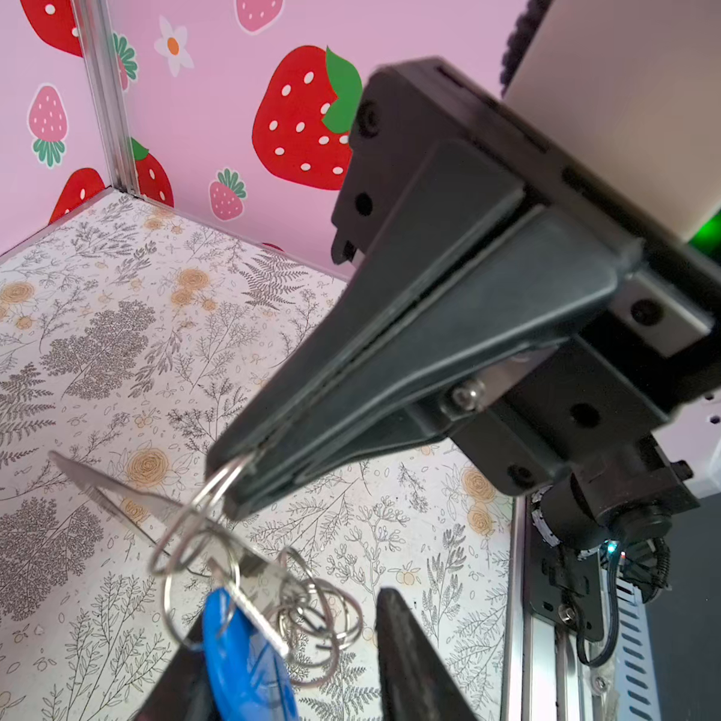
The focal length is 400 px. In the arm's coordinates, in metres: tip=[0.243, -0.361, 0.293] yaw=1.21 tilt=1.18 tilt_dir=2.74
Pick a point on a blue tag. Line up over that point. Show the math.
Blue tag: at (250, 684)
Where the gripper would land: (304, 611)
Gap right in the image ≈ -0.011 m
Gap up in the image ≈ -0.015 m
Image right, in the arm's axes = (cos(yaw), sin(yaw)) = (cos(1.21), sin(1.21)) = (0.353, 0.936)
Image up, in the arm's axes = (-sin(yaw), cos(yaw)) = (-0.936, 0.353)
Move = gap right · image right + gap up · image up = -0.011 · (0.353, 0.936) + (-0.015) · (-0.936, 0.353) = (0.010, -0.016) m
Goal = tip + move = (0.243, -0.361) + (0.010, -0.016) = (0.253, -0.377) m
Length of the move = √(0.010² + (-0.016)²) = 0.019 m
Lined up before moving (within 0.02 m)? 0.019 < 0.02, so yes
